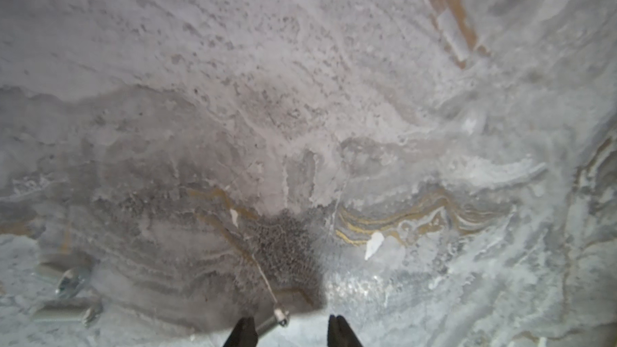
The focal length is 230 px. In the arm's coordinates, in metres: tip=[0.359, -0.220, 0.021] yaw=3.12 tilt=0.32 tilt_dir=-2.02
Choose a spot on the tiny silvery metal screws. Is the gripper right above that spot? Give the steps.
Tiny silvery metal screws: pixel (282, 320)
Spot straight below the gripper: (289, 312)
Gap right in the picture: about -0.003 m
Gap up in the picture: about -0.003 m
Picture right, in the arm's axes = (cos(yaw), sin(yaw)) = (cos(3.12), sin(3.12)) = (-1.000, 0.022)
Picture up, in the arm's axes = (-sin(yaw), cos(yaw)) = (-0.022, -1.000)
Move = gap right * picture right + gap up * picture up = -0.003 * (-1.000, 0.022) + (-0.003) * (-0.022, -1.000) = (0.003, 0.003) m
Goal = tip + move = (0.359, -0.220) + (0.003, 0.003) = (0.362, -0.217) m
Distance to move = sqrt(0.003^2 + 0.003^2) = 0.004 m
Lined up (within 0.02 m)? 0.004 < 0.02, so yes
